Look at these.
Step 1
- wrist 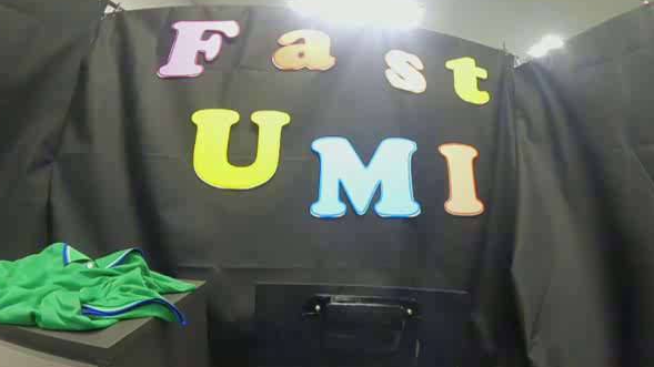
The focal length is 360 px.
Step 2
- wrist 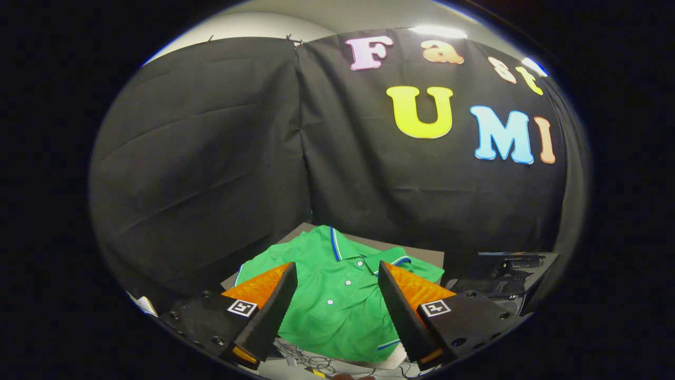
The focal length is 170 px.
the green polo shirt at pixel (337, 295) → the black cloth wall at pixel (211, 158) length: 28 in
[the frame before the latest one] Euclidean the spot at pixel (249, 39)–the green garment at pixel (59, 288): 48 in
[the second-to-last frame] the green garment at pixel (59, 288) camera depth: 12 in
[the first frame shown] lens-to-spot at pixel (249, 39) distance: 50 in
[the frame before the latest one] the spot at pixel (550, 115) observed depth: 44 in
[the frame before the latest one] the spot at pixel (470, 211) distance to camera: 47 in
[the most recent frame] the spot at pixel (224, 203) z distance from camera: 24 in
